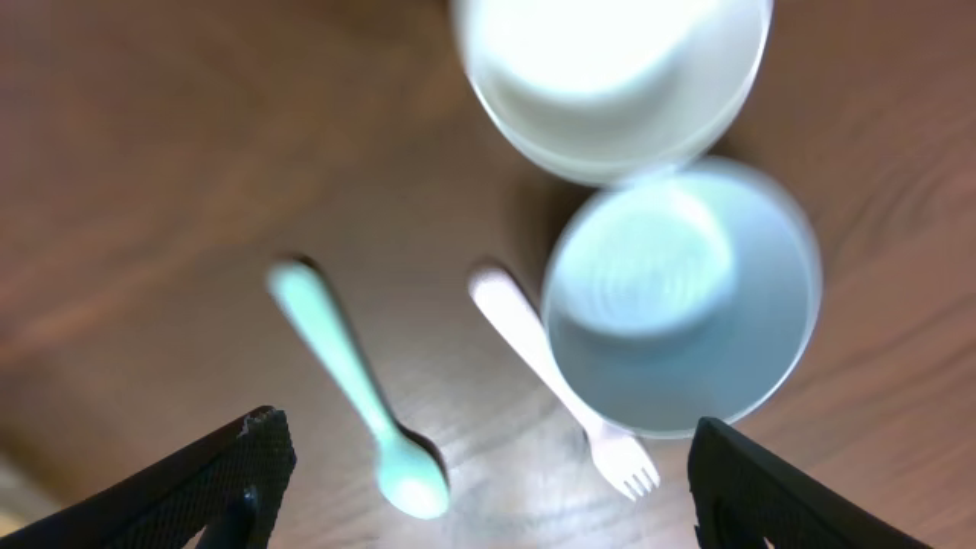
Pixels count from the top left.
The gripper-frame vertical offset from the gripper line to the white utensil located at column 621, row 459 comes out to 138 mm down.
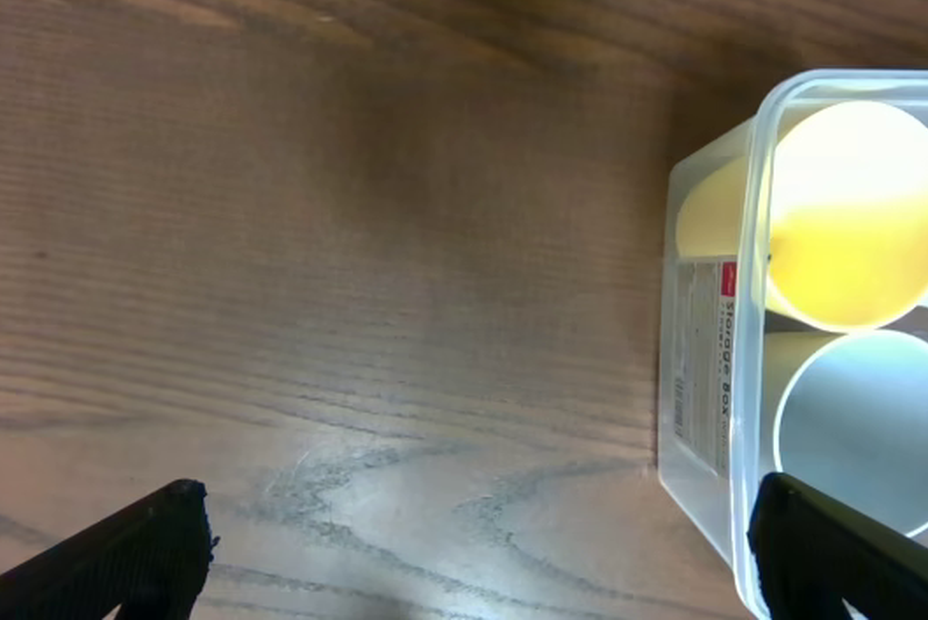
The gripper-frame vertical offset from the gripper line to the yellow cup located at column 863, row 178 comes out to 21 mm up.
